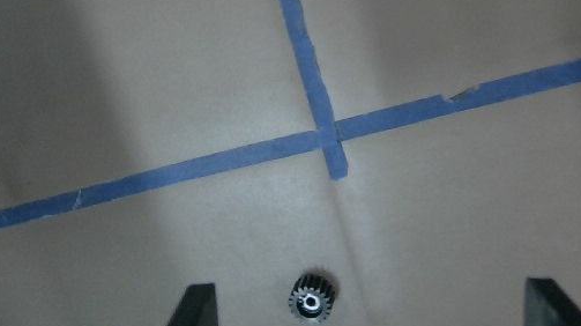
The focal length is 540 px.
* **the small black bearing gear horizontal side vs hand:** left
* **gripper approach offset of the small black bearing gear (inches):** 3.9
